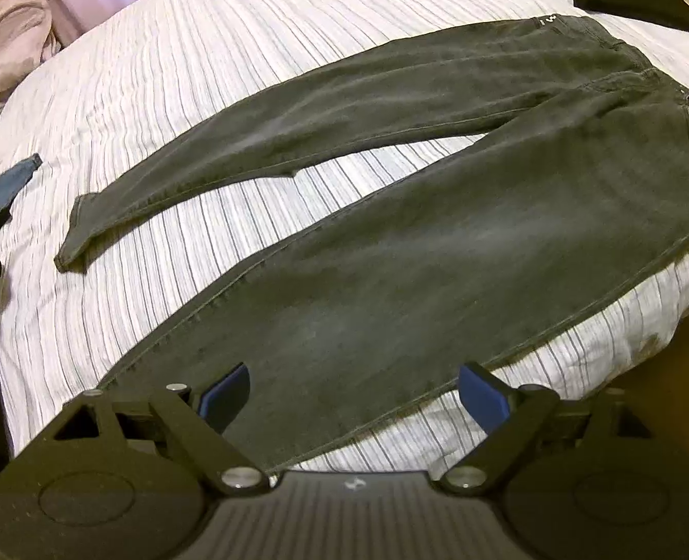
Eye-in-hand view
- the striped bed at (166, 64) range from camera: 0.59 m
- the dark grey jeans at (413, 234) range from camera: 0.33 m
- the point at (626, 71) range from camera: 0.34 m
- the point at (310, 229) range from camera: 0.36 m
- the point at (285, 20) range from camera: 0.56 m
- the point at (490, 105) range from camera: 0.36 m
